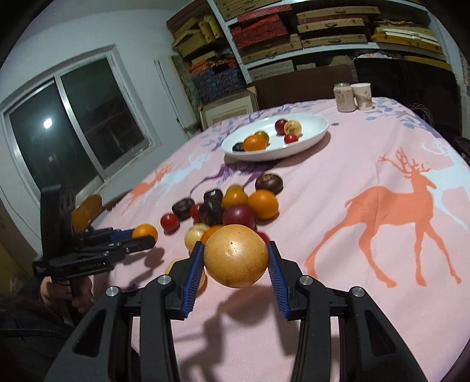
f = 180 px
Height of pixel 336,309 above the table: 65 mm
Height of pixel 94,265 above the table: 77 mm
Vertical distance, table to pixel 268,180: 15 mm
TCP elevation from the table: 51 mm
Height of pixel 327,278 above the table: 0 mm
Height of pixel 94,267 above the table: 76 mm
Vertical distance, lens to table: 149 mm
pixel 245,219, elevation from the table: 21 mm
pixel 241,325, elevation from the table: 0 mm
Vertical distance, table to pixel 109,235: 60 mm
